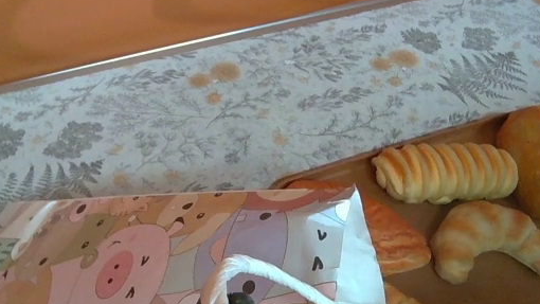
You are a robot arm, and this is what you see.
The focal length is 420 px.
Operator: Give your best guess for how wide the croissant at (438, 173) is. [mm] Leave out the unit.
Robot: 62
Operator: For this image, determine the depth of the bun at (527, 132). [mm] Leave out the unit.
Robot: 441
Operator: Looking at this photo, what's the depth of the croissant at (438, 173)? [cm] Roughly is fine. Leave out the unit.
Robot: 42
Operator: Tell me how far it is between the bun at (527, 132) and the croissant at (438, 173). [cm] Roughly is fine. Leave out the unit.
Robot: 12
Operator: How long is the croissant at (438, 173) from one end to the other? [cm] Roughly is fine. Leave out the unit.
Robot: 14
